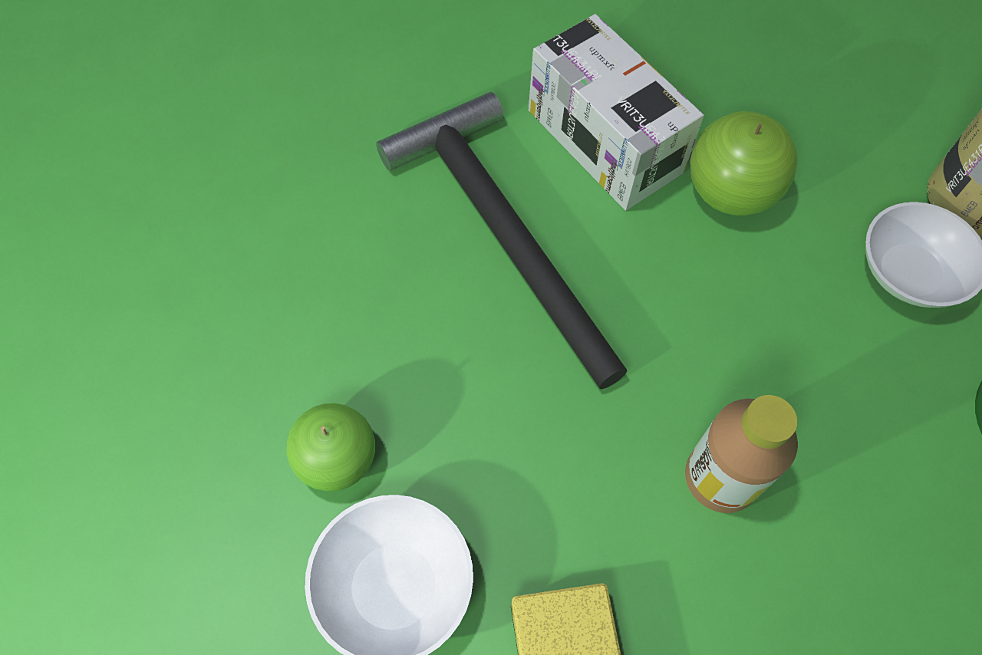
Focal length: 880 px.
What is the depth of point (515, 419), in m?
0.65
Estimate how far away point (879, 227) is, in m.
0.71
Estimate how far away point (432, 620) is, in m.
0.58
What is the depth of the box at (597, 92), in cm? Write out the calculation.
Physical size ≈ 15.6 cm
Opposite edges: (547, 41), (678, 176)
Size in the image = √((678 - 547)² + (176 - 41)²) = 188 px
Distance from the camera = focal length × physical size / size in the image = 880 × 15.6 / 188 = 73.0 cm
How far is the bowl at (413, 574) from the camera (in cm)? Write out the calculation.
Physical size ≈ 10.7 cm
Opposite edges: (305, 574), (472, 574)
Size in the image = 472 - 305 = 167 px
Distance from the camera = focal length × physical size / size in the image = 880 × 10.7 / 167 = 56.4 cm
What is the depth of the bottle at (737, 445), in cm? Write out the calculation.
Physical size ≈ 5.2 cm
Opposite edges: (713, 421), (773, 481)
Size in the image = √((773 - 713)² + (481 - 421)²) = 85 px
Distance from the camera = focal length × physical size / size in the image = 880 × 5.2 / 85 = 53.8 cm
